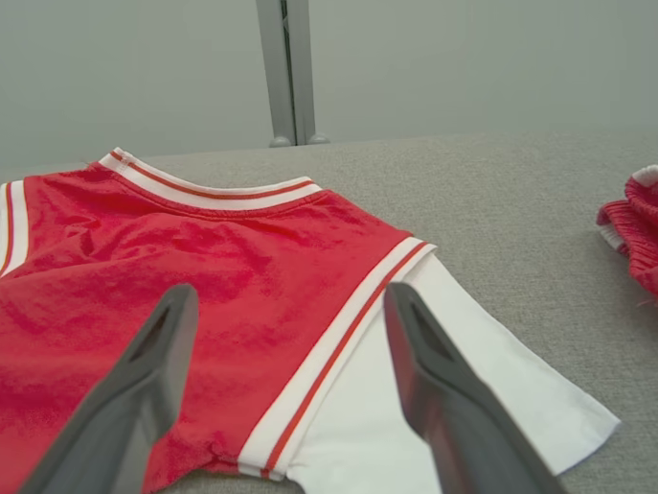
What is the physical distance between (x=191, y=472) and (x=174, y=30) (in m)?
0.704

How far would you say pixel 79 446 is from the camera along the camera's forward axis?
6.3cm

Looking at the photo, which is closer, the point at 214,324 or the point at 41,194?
the point at 214,324

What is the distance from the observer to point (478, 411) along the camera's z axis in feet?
0.252

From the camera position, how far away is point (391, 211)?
34.1 centimetres

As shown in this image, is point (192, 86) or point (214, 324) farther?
point (192, 86)

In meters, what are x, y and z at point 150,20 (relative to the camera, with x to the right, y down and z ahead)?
(-0.274, -0.349, 0.708)

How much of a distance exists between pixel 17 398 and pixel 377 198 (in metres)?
0.262

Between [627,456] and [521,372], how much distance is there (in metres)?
0.049

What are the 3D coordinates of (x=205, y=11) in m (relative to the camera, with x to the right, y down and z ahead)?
(-0.186, -0.356, 0.703)

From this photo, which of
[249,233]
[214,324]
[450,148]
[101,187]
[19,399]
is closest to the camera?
[19,399]

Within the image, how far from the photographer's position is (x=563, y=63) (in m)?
0.750

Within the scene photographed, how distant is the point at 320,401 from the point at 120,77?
73.2 cm

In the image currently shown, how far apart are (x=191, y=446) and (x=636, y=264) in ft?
0.736

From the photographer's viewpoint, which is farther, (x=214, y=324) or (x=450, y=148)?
(x=450, y=148)

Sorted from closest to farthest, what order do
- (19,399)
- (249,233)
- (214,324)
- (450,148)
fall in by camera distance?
(19,399), (214,324), (249,233), (450,148)

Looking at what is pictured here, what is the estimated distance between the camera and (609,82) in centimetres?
76.4

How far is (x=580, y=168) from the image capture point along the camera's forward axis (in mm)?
391

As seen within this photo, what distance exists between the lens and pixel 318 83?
0.768m

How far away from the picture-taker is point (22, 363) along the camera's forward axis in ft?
0.659

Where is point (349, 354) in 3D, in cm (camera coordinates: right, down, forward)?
(0.9, 5.2, 23.1)

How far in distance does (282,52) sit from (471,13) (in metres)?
0.280

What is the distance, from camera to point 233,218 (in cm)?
31.3
